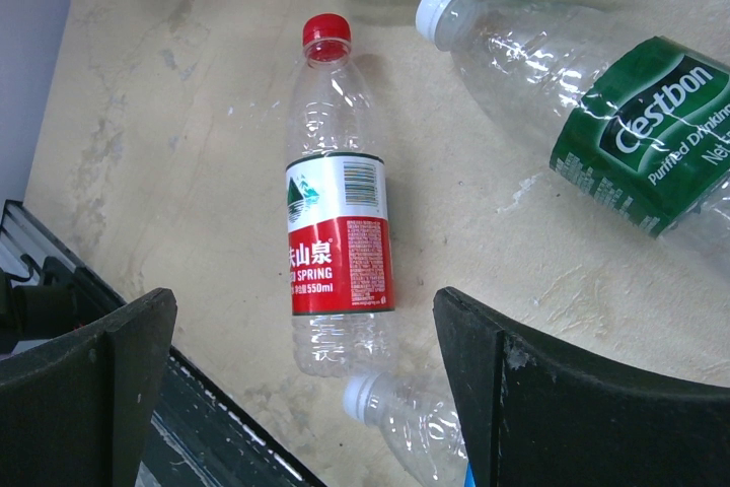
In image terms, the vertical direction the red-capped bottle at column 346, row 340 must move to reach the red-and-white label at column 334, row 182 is up.
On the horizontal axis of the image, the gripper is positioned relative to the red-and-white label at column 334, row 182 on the left.
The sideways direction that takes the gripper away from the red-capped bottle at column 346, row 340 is left.
